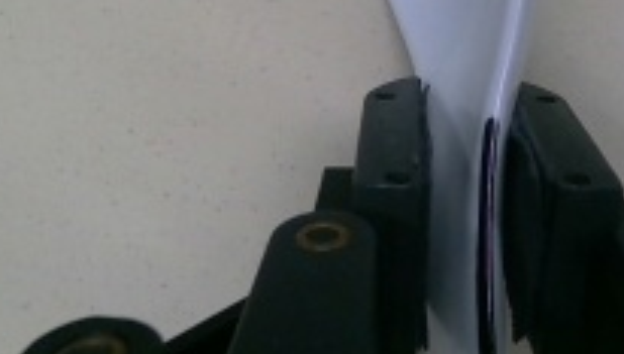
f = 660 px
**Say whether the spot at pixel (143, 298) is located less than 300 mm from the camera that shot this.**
Yes.

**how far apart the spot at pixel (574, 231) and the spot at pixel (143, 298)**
11.8 cm.

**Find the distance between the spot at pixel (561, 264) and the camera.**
7.9 cm.

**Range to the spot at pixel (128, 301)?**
17.0 cm.

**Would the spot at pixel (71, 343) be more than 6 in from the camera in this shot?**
No.

